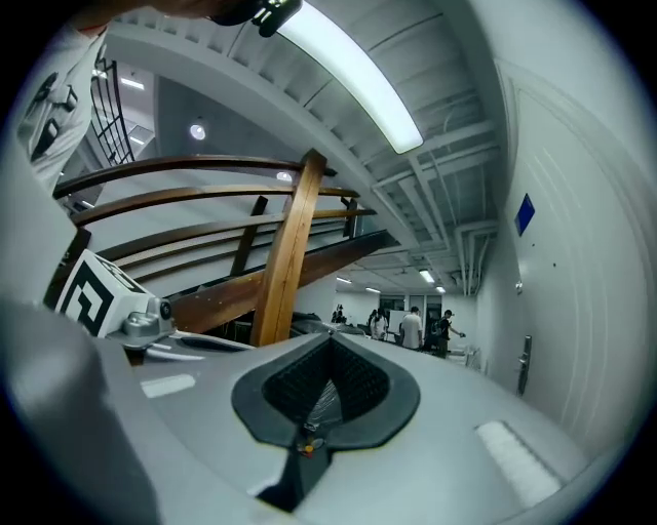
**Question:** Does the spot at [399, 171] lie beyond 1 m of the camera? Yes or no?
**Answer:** Yes

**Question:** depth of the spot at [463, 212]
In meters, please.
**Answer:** ~1.579 m

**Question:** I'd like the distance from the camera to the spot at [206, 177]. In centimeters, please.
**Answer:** ~160.4 cm

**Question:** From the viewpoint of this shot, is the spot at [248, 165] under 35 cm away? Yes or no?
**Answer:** No

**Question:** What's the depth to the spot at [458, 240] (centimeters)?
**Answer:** ~160.6 cm

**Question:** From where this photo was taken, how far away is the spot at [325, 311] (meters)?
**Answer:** ~2.806 m

